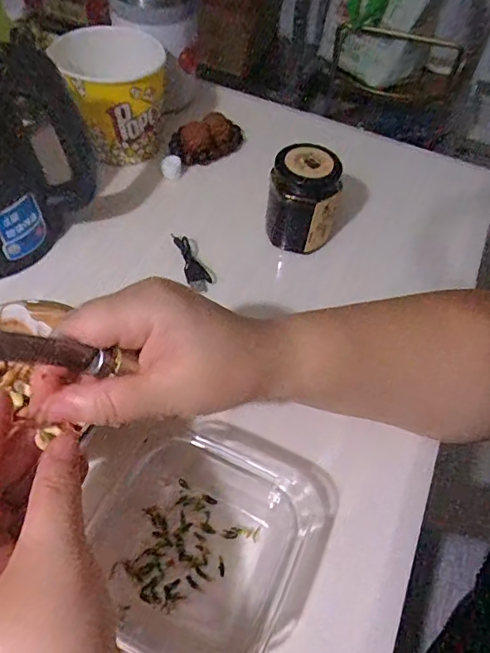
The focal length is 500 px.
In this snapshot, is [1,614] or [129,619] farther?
[129,619]

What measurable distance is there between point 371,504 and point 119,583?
17.3 cm

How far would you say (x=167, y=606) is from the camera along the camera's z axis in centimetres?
30.4

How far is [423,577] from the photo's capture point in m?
0.504

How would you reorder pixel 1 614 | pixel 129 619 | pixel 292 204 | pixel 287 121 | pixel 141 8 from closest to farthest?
1. pixel 1 614
2. pixel 129 619
3. pixel 292 204
4. pixel 141 8
5. pixel 287 121

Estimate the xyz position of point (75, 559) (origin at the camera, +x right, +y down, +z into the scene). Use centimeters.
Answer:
(-7.0, 9.6, 20.9)

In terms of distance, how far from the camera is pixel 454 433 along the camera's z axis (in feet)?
1.167

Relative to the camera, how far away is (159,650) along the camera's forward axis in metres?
0.290

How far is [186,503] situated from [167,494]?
14mm

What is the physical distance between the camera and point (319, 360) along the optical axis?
0.307 meters

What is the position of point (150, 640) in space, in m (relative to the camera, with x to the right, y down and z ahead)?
(-0.055, 0.182, 0.293)

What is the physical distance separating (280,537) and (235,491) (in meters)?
0.042

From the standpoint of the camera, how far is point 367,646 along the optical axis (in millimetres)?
306

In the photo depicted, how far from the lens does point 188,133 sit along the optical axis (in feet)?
1.822

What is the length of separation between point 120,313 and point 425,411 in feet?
0.734

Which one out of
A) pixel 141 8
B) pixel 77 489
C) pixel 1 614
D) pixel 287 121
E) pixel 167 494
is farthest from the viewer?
pixel 287 121

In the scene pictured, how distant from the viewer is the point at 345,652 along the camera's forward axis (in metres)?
0.303

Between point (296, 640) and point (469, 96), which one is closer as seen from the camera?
point (296, 640)

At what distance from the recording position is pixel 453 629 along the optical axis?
19.08 inches

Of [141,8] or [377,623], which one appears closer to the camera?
[377,623]

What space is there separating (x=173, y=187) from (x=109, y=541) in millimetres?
365

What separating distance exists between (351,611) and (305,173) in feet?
1.081

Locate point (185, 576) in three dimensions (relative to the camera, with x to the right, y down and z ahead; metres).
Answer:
(-0.037, 0.156, 0.315)
